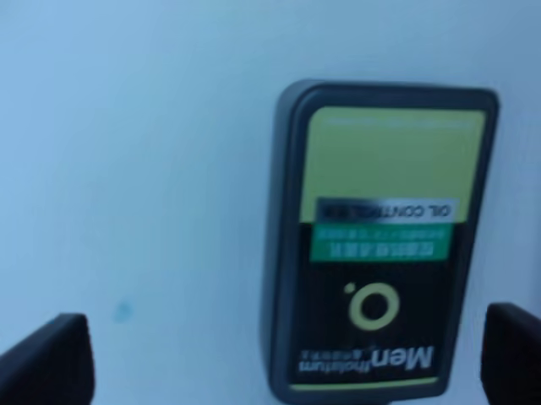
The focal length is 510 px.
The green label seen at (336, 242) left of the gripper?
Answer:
No
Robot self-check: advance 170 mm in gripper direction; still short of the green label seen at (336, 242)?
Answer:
No
